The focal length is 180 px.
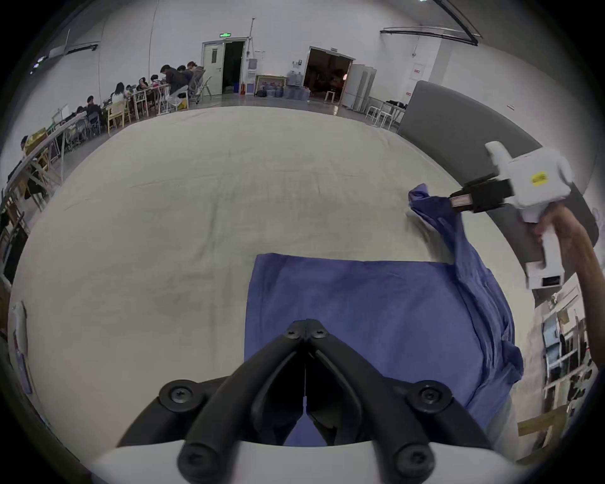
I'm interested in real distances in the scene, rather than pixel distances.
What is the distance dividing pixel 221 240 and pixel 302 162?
27.5 centimetres

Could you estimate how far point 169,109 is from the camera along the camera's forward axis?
8.600 ft

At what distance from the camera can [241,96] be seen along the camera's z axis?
410.1cm

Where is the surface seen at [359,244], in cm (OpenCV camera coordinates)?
(8.4, 0.3, 25.8)

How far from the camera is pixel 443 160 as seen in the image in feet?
2.619

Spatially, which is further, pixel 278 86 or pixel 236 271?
pixel 278 86

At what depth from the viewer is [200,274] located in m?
0.185

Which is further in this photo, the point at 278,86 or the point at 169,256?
the point at 278,86

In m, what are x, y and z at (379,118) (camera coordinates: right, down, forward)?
(2.546, -4.100, 4.667)

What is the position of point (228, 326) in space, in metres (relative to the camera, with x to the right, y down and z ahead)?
(-0.074, 0.084, 0.157)

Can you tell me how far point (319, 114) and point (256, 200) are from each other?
2.974 ft

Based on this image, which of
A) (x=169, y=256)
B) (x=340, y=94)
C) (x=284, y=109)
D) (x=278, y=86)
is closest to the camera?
(x=169, y=256)

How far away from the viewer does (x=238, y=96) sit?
4.167 m

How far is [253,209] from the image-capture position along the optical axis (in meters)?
0.266

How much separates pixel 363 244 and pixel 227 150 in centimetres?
38.2

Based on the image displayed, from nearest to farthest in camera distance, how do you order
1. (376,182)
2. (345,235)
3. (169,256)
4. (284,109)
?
(169,256) → (345,235) → (376,182) → (284,109)

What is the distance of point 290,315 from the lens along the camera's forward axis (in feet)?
0.573

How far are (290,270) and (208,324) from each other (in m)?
0.110

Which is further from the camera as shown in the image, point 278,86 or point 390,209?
point 278,86

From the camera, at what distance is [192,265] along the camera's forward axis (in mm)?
189

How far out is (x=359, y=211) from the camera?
31.0 cm

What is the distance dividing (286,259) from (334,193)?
7.15 inches

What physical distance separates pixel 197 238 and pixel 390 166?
22.29 inches
